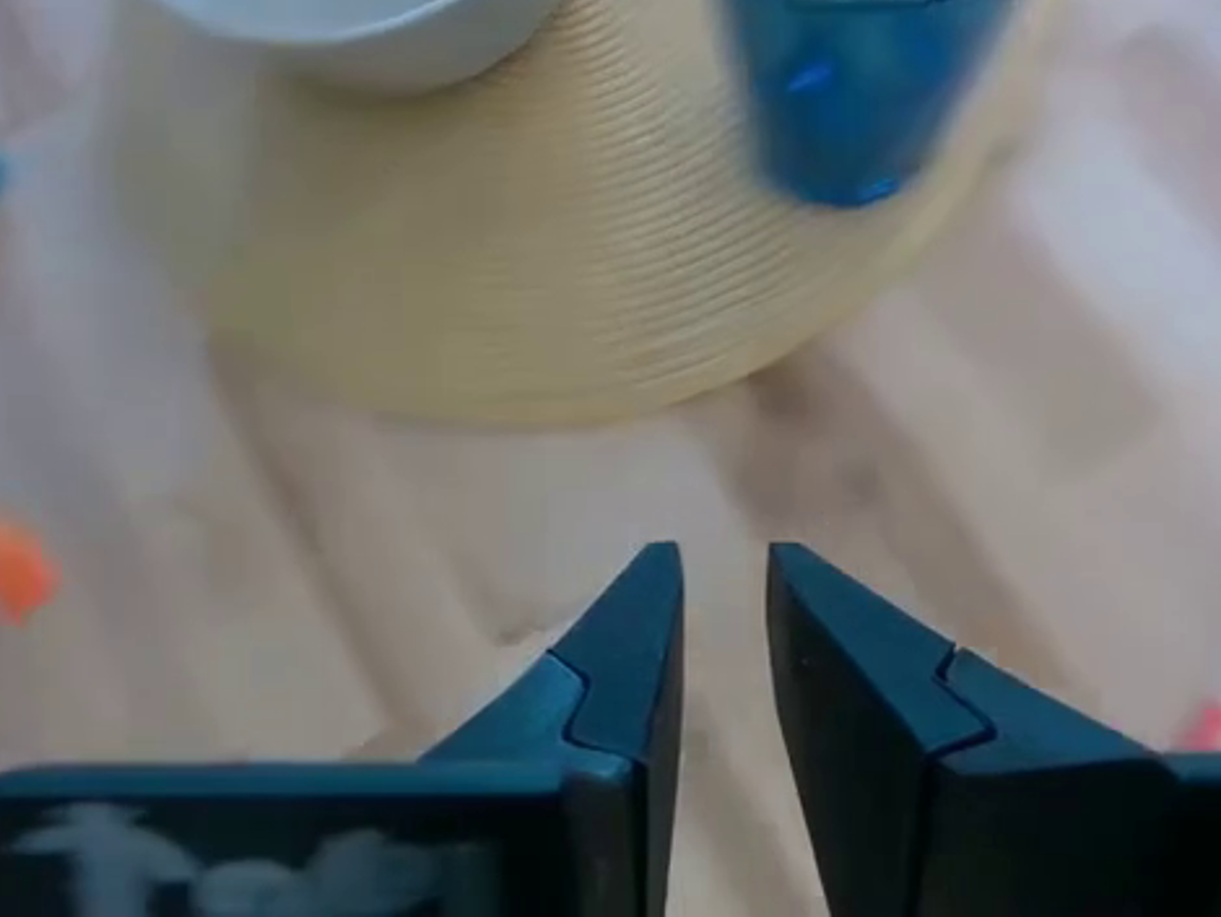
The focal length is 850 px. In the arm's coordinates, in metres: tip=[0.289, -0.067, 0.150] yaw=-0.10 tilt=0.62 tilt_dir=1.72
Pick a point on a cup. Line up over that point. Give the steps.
Cup: at (858, 50)
Spot straight below the gripper: (788, 625)
Error right in the image ≈ 0.023 m
Error up in the image ≈ 0.125 m
Image right, in the arm's axes = (cos(yaw), sin(yaw)) = (cos(-0.10), sin(-0.10)) = (0.995, -0.100)
Image up, in the arm's axes = (-sin(yaw), cos(yaw)) = (0.100, 0.995)
Move = error right × image right + error up × image up = 0.023 × (0.995, -0.100) + 0.125 × (0.100, 0.995) = (0.035, 0.122) m
Goal = tip + move = (0.289, -0.067) + (0.035, 0.122) = (0.324, 0.055) m
Length of the move = √(0.035² + 0.122²) = 0.127 m
Lined up before the move (within 0.02 m)? 0.127 ≥ 0.02, so no
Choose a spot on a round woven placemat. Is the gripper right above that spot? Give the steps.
Round woven placemat: at (505, 250)
Spot straight below the gripper: (788, 625)
Error right in the image ≈ -0.095 m
Error up in the image ≈ 0.129 m
Image right, in the arm's axes = (cos(yaw), sin(yaw)) = (cos(-0.10), sin(-0.10)) = (0.995, -0.100)
Image up, in the arm's axes = (-sin(yaw), cos(yaw)) = (0.100, 0.995)
Move = error right × image right + error up × image up = -0.095 × (0.995, -0.100) + 0.129 × (0.100, 0.995) = (-0.082, 0.138) m
Goal = tip + move = (0.289, -0.067) + (-0.082, 0.138) = (0.207, 0.071) m
Length of the move = √((-0.082)² + 0.138²) = 0.161 m
Lined up (within 0.02 m)? 0.161 ≥ 0.02, so no
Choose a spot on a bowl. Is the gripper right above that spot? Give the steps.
Bowl: at (396, 37)
Spot straight below the gripper: (788, 625)
Error right in the image ≈ -0.109 m
Error up in the image ≈ 0.170 m
Image right, in the arm's axes = (cos(yaw), sin(yaw)) = (cos(-0.10), sin(-0.10)) = (0.995, -0.100)
Image up, in the arm's axes = (-sin(yaw), cos(yaw)) = (0.100, 0.995)
Move = error right × image right + error up × image up = -0.109 × (0.995, -0.100) + 0.170 × (0.100, 0.995) = (-0.091, 0.180) m
Goal = tip + move = (0.289, -0.067) + (-0.091, 0.180) = (0.198, 0.113) m
Length of the move = √((-0.091)² + 0.180²) = 0.202 m
Lined up (within 0.02 m)? 0.202 ≥ 0.02, so no
